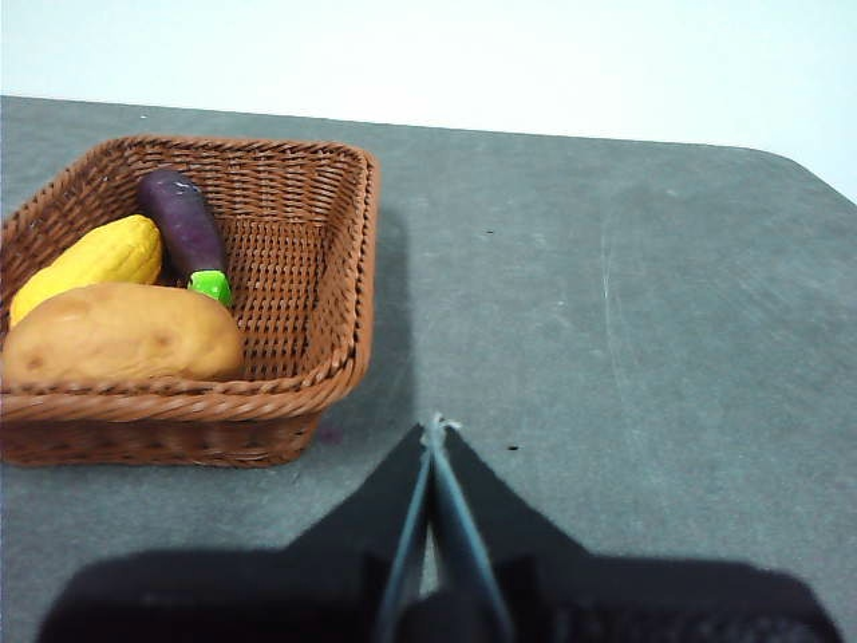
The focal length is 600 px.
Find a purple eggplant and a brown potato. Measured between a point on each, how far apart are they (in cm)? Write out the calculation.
Purple eggplant: at (170, 200), depth ≈ 37.4 cm
Brown potato: at (102, 331), depth ≈ 23.6 cm
Difference across the image ≈ 8.6 cm
Depth difference = 37.4 - 23.6 = 13.8 cm
Distance = √(difference across the image² + depth difference²) = √(8.6² + 13.8²) = 16.3 cm
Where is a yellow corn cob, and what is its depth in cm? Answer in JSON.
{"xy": [121, 251], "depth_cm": 32.2}
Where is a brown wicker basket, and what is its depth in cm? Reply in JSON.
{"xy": [292, 204], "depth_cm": 44.9}
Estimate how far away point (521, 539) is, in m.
0.082
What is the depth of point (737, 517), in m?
0.270
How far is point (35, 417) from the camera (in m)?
0.214
